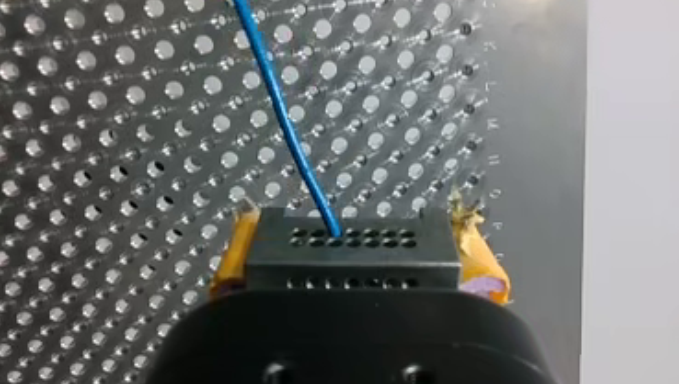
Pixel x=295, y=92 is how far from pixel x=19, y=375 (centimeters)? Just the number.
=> 27.3
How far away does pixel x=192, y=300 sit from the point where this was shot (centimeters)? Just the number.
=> 36.4
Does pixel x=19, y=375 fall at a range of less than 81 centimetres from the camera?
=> yes
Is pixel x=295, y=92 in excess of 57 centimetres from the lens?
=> no
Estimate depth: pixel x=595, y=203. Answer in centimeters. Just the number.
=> 36.2
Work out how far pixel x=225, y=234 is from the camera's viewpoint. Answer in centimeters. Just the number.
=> 34.8
